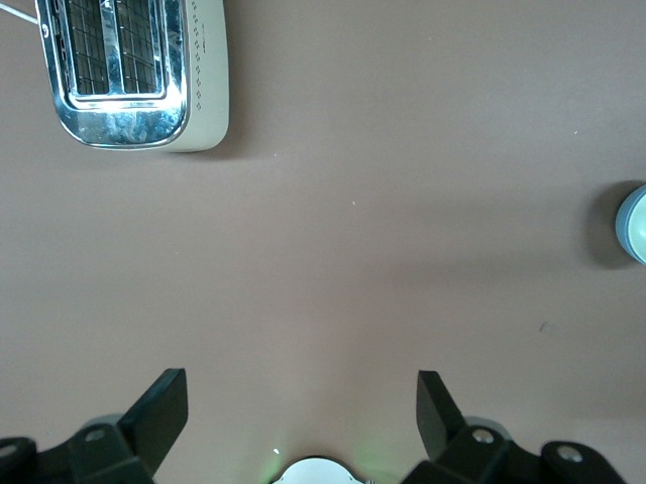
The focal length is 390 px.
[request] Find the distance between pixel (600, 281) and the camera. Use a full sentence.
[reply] The range from the camera to pixel (600, 281) is 61.7 cm.
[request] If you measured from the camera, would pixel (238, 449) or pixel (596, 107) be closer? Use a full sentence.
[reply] Comparing pixel (238, 449) with pixel (596, 107), the nearer to the camera is pixel (596, 107).
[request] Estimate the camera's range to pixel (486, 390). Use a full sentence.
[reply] The depth of pixel (486, 390) is 66.5 cm.
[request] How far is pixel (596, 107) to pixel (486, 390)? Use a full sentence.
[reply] Going straight from pixel (596, 107) to pixel (486, 390) covers 47.6 cm.
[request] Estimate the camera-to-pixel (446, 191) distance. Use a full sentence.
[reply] Pixel (446, 191) lies at roughly 59.8 cm from the camera.
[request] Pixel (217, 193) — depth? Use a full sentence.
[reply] From the viewpoint of this photo, pixel (217, 193) is 61.5 cm away.
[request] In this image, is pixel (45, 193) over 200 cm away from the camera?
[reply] no
